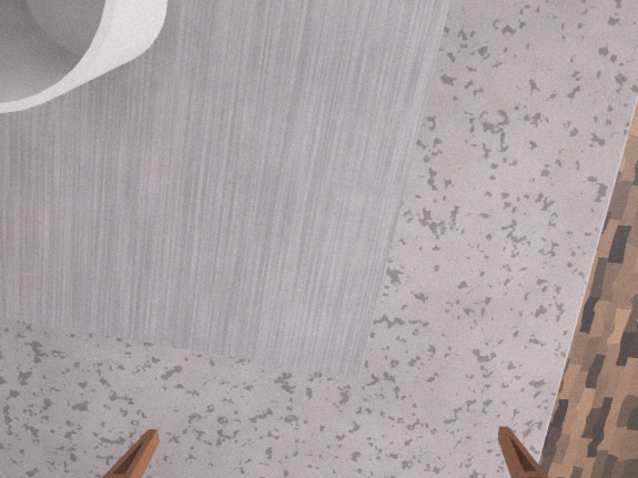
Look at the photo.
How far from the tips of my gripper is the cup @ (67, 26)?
208 mm.
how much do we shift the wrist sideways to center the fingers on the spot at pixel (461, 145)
59 mm right.
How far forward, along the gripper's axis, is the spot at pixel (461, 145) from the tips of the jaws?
134 mm.
